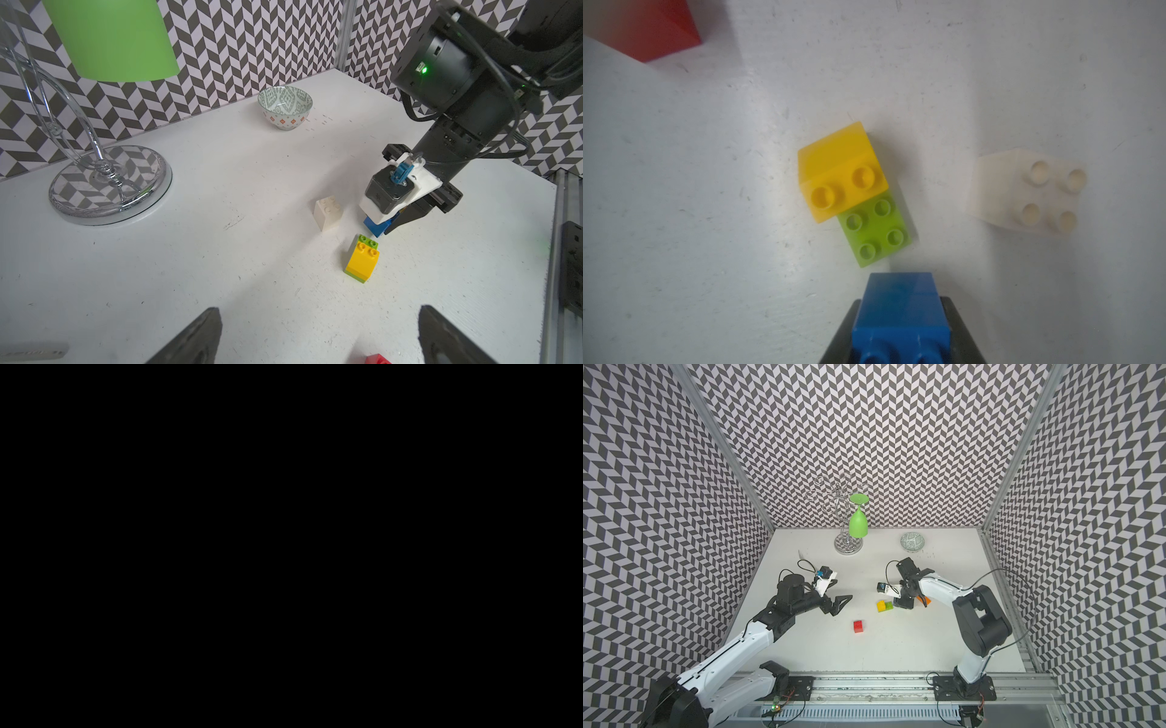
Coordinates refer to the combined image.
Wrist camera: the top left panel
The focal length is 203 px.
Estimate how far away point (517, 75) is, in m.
0.182
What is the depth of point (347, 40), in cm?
70.2
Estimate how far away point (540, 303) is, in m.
0.292
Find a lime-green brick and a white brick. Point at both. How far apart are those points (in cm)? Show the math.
Lime-green brick: pixel (368, 241), depth ≈ 27.9 cm
White brick: pixel (328, 212), depth ≈ 29.7 cm
Gap in the image plane ≈ 6.3 cm
Depth gap = 29.7 − 27.9 = 1.8 cm
Total distance = √(gap in the image plane² + depth gap²) = √(6.3² + 1.8²) = 6.6 cm
